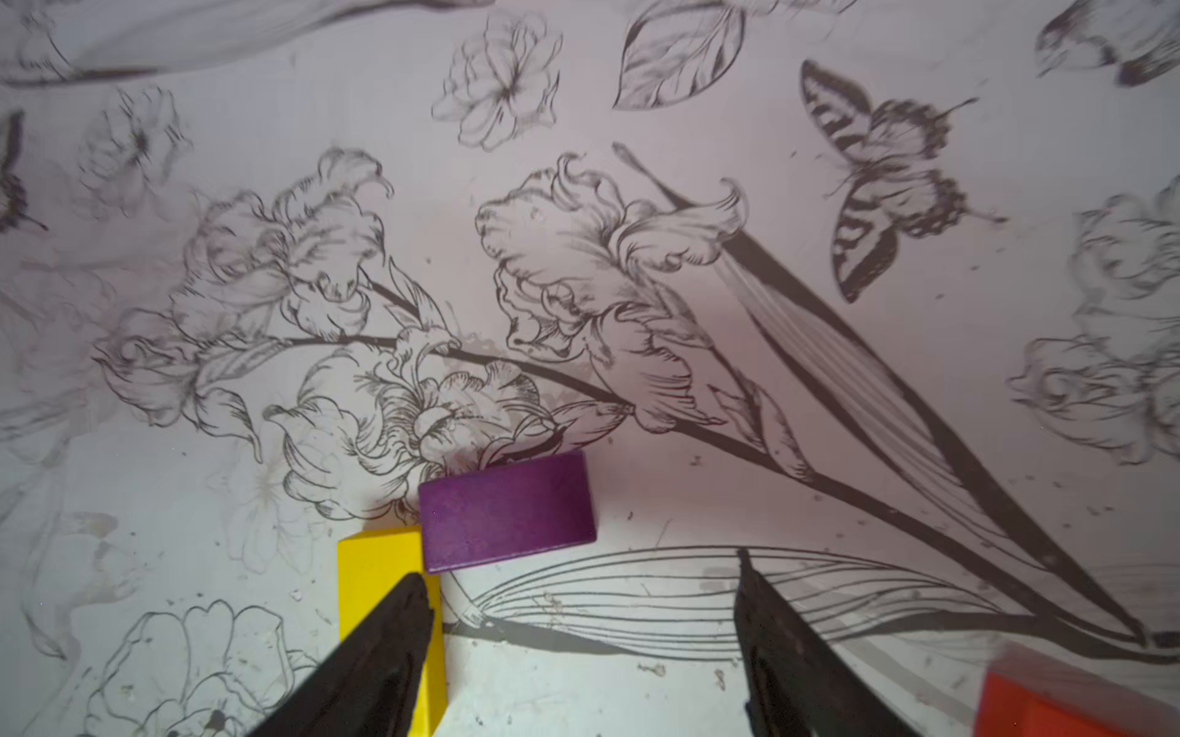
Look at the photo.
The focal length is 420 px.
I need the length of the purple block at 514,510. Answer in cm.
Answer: 5.9 centimeters
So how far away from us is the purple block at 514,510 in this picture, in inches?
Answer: 5.6 inches
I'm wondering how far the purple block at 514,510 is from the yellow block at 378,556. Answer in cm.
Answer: 4.9 centimeters
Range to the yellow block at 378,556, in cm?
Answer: 14.2 centimeters
